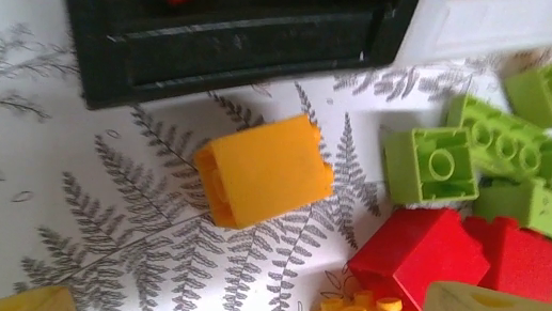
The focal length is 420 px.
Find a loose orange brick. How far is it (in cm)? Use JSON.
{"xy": [263, 171], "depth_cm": 14.4}
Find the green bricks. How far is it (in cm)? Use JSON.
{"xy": [431, 166], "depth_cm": 18.6}
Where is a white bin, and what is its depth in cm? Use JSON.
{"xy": [506, 26], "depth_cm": 18.3}
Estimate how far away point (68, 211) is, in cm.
15.3
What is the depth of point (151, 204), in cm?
16.2
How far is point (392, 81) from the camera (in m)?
0.205
